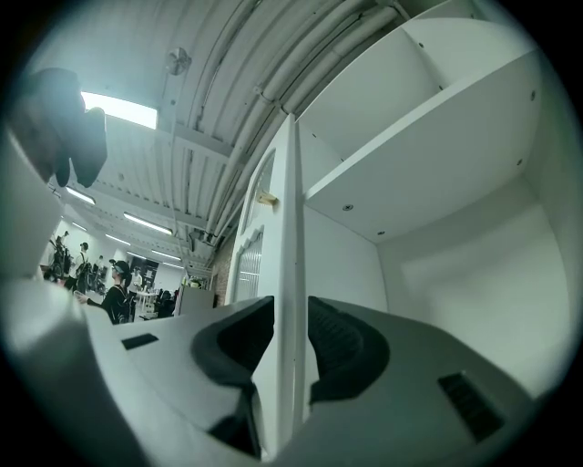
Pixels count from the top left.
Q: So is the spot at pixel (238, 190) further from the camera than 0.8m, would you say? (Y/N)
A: Y.
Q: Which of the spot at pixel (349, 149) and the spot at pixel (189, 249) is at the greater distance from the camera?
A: The spot at pixel (189, 249).
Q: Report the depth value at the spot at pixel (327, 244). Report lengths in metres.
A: 0.169m.
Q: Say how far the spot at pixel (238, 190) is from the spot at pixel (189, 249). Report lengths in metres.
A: 3.778m.
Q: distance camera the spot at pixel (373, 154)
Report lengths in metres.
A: 0.111m.
